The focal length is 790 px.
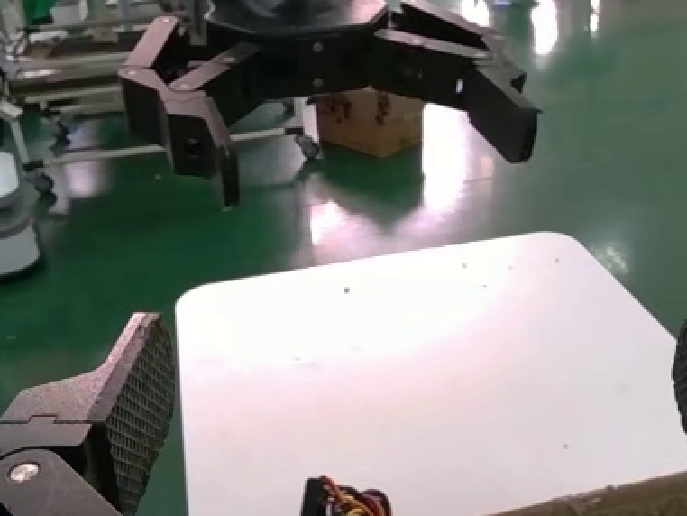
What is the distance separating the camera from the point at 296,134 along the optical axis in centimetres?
347.5

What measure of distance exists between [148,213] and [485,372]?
88.76 inches

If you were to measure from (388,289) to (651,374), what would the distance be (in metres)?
0.323

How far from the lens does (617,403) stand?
0.768 metres

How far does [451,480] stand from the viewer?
687 mm

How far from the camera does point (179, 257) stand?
260.5 cm

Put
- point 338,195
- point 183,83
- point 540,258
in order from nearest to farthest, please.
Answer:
point 183,83, point 540,258, point 338,195

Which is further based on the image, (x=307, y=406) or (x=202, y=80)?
(x=307, y=406)

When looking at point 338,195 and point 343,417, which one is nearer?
point 343,417

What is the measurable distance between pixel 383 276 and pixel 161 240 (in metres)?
1.844

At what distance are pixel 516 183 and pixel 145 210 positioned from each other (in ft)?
4.511

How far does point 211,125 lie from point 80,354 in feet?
6.632

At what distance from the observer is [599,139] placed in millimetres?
3207

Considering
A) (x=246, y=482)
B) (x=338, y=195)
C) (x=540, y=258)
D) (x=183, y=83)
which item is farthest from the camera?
(x=338, y=195)

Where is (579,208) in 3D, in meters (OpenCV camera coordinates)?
(0.820, -0.170, 2.714)

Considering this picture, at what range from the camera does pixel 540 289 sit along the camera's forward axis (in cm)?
95.4

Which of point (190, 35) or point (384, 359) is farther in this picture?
point (384, 359)

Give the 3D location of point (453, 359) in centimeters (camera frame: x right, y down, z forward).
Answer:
(11.9, 11.1, 84.5)

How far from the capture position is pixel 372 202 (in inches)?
112.50

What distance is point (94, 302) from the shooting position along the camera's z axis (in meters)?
2.379

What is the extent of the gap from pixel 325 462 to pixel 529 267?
417mm

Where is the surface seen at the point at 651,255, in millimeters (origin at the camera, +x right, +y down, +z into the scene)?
(959, -7, 2416)

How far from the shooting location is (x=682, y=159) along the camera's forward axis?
2998mm
